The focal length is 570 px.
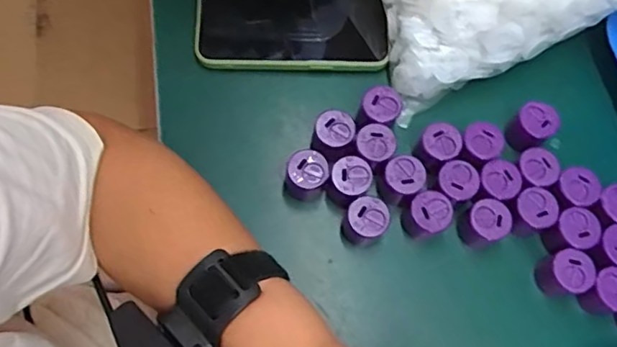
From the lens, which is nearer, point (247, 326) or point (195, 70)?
point (247, 326)

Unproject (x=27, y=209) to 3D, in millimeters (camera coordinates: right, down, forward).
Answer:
(-135, 17, 272)

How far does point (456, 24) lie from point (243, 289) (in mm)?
230

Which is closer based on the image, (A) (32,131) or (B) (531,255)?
(A) (32,131)

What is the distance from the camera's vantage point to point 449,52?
39.8 cm

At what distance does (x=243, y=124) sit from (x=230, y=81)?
35 mm

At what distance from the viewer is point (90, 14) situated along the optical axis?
4.331 ft

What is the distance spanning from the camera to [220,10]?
0.477 metres

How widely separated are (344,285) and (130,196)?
0.155 m

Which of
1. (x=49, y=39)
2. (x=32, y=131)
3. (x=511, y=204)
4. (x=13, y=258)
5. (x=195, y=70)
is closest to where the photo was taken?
(x=13, y=258)

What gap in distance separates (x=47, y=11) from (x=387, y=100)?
1.146m

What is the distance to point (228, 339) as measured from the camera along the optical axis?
0.288 meters

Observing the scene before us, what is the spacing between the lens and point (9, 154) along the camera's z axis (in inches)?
11.00

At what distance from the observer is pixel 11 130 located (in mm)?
293

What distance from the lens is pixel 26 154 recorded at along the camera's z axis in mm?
288

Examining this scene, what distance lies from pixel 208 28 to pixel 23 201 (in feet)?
0.869

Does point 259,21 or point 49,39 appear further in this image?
point 49,39

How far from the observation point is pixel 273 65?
43.2 cm

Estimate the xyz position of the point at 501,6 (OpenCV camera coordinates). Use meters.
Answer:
(0.130, -0.112, 0.381)

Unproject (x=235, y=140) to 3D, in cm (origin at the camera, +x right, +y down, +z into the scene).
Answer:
(-5.5, -2.5, 42.8)

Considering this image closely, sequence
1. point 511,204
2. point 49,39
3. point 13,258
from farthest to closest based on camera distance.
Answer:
1. point 49,39
2. point 511,204
3. point 13,258

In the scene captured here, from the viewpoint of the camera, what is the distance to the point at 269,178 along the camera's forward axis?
0.419 m

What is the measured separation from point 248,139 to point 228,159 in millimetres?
22
